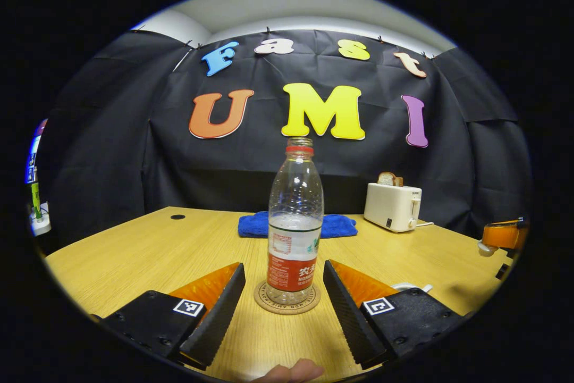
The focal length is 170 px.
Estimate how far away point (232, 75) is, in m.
0.589
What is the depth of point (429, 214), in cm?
56.0
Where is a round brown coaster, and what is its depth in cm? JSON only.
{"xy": [279, 309], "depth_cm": 15.1}
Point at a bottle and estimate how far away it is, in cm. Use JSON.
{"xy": [296, 196], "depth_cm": 15.2}
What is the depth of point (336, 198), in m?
0.632
